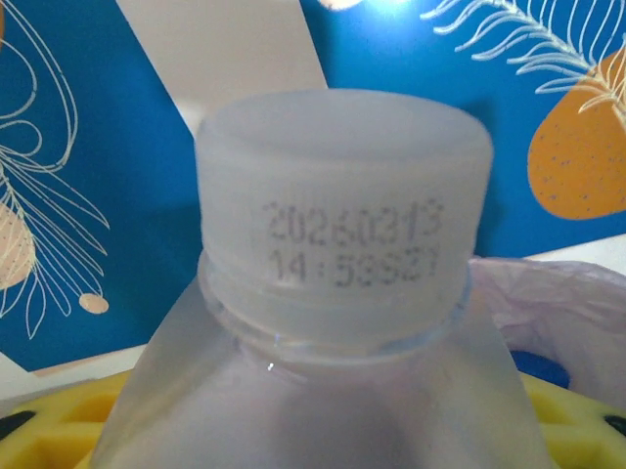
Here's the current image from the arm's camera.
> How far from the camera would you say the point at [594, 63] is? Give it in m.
0.287 m, roughly.
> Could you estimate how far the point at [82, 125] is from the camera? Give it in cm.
It's about 32.7 cm away.
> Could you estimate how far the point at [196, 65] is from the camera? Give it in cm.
Roughly 29.6 cm.
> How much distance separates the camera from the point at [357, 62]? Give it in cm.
Its depth is about 29.1 cm.
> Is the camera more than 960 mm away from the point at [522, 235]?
no
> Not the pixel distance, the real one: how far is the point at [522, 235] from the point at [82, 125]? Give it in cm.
Around 42.4 cm, point to point.
